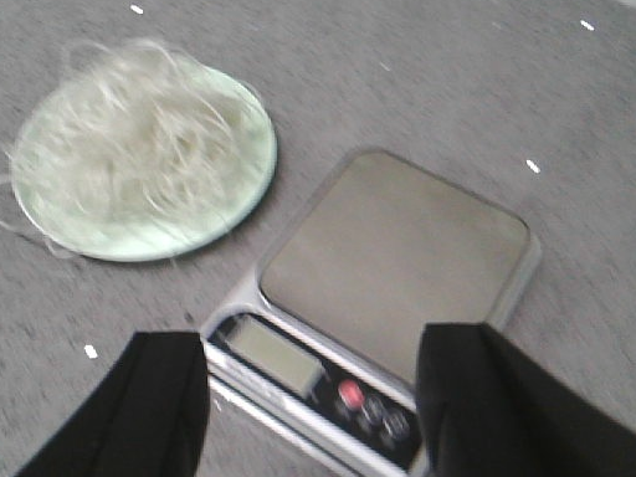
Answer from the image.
Q1. Roughly how far is the surface at (39,104) from the surface at (52,83) in the actual scene? Give it in cm. Return JSON.
A1. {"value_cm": 2.4}

Q2. camera to the surface at (613,205) longer than camera to the surface at (357,42)? Return JSON.
A2. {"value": false}

Q3. Which of the surface at (128,352) and the surface at (420,62) is at the greater distance from the camera? Return JSON.
A3. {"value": "surface at (420,62)"}

Q4. Estimate the camera's range to the surface at (52,83). Give it in cm. Return JSON.
A4. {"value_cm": 49.1}

Q5. How far would I have to move to get from the surface at (420,62) to the surface at (613,205) in a straight line? Give it in cm. Return JSON.
A5. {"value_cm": 19.3}

Q6. Estimate the true distance between the surface at (548,186) and the surface at (128,352). Give it in cm. Return JSON.
A6. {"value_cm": 42.1}

Q7. Need depth of the surface at (548,186) from the camera. Give it in cm. Return JSON.
A7. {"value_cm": 46.7}

Q8. I'd like the distance from the camera to the surface at (39,104). Give it in cm. Return JSON.
A8. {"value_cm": 47.8}

